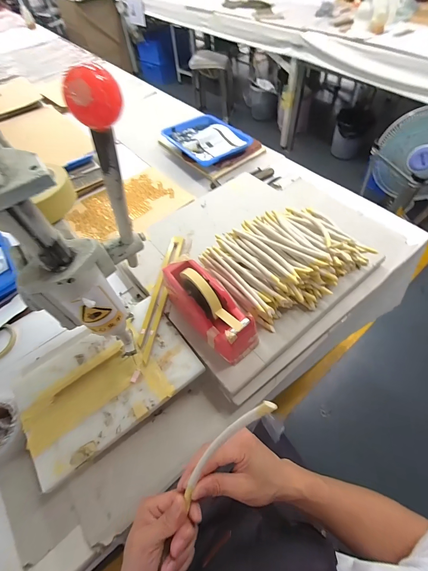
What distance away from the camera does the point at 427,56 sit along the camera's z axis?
1.256m

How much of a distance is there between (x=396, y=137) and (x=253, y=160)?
899 millimetres

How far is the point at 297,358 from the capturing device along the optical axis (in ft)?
1.754

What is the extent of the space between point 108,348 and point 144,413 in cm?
14.3

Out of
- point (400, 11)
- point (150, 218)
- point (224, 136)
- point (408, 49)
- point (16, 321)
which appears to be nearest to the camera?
point (16, 321)

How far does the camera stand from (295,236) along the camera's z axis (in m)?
0.536

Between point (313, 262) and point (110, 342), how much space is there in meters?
0.412

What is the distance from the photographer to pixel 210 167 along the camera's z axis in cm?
86.3

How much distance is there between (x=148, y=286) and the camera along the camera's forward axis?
591mm

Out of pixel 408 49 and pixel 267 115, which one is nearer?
pixel 408 49

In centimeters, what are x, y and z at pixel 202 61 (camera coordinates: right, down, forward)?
(-8.3, -163.1, 196.7)

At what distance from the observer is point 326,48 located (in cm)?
151.8

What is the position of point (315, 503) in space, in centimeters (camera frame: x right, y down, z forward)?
(12.4, 26.6, 33.0)

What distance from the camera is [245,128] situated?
7.436 feet

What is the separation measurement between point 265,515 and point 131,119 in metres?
1.282

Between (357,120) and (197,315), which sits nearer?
(197,315)

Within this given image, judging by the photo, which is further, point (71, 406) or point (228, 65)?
point (228, 65)

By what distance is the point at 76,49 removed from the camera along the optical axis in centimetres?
152.1

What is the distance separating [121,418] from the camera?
0.445 m

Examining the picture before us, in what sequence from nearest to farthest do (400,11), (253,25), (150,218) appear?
(150,218) < (400,11) < (253,25)

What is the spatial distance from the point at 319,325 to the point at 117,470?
448 mm

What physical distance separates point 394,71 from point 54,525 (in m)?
2.082

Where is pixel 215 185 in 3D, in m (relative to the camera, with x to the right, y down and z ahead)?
(0.003, -0.300, 0.815)
